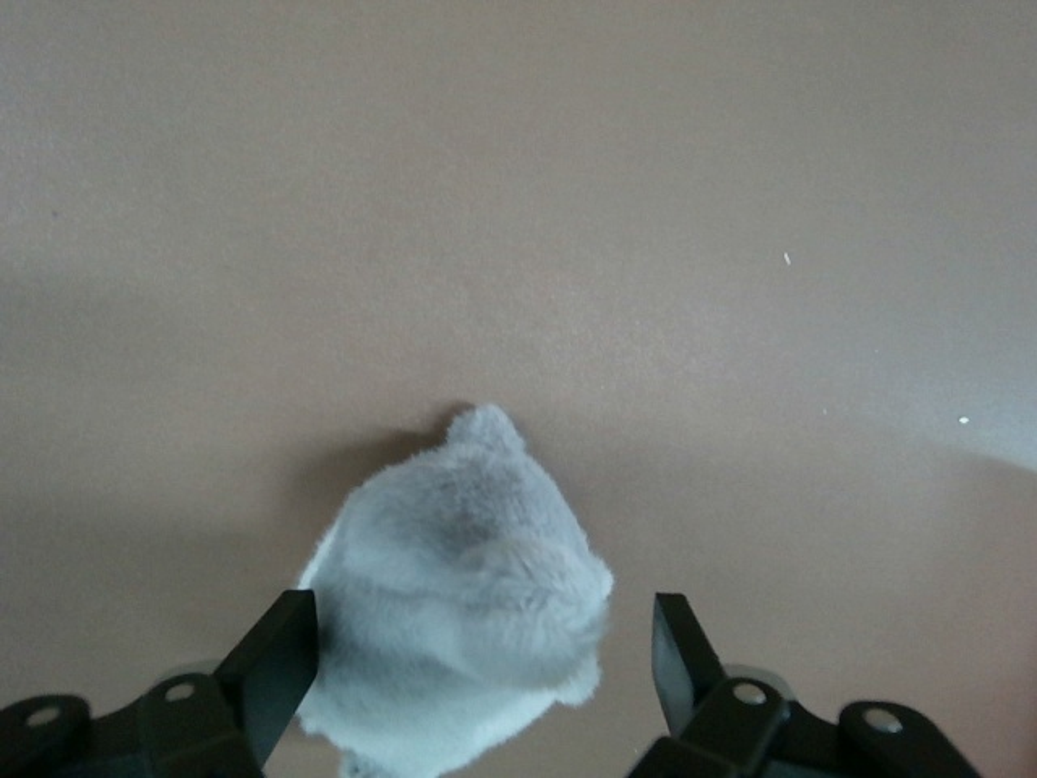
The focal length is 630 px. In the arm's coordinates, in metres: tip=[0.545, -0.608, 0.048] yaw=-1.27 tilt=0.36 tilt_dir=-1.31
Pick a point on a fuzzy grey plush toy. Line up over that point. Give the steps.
Fuzzy grey plush toy: pixel (459, 582)
Where the gripper would land: (484, 633)
Error right in the picture ≈ -0.012 m
Error up in the picture ≈ 0.023 m
Picture right, in the arm's axes = (cos(yaw), sin(yaw)) = (cos(-1.27), sin(-1.27)) = (0.296, -0.955)
Picture up, in the arm's axes = (-sin(yaw), cos(yaw)) = (0.955, 0.296)
Move = error right × picture right + error up × picture up = -0.012 × (0.296, -0.955) + 0.023 × (0.955, 0.296) = (0.018, 0.018) m
New position = tip + move = (0.545, -0.608) + (0.018, 0.018) = (0.563, -0.590) m
Length of the move = √(0.018² + 0.018²) = 0.025 m
Lined up before the move (within 0.02 m)? 0.025 ≥ 0.02, so no
